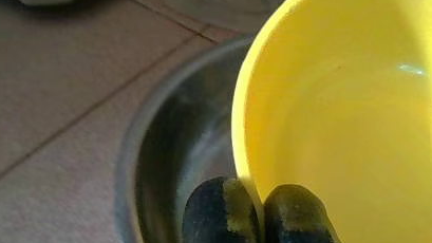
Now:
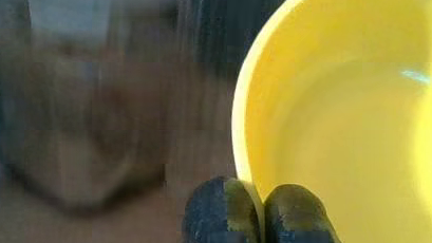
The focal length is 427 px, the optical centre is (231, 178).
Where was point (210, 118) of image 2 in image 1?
out of view
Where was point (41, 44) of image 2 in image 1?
out of view
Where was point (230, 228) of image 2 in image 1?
on the gripper
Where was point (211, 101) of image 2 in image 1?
out of view
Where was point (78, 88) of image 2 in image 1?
out of view
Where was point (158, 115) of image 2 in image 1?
out of view
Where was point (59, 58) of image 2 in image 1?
out of view
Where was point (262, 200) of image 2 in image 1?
moved
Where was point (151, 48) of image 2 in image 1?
out of view
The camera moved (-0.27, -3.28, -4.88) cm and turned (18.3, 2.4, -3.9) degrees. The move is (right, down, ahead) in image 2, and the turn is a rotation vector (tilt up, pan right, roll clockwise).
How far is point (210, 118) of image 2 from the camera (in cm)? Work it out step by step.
Match in image 1: out of view, so can't triangulate
Depth by eye ≈ 29.6 cm
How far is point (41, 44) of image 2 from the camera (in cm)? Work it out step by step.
Match in image 1: out of view, so can't triangulate
Depth by eye ≈ 22.5 cm
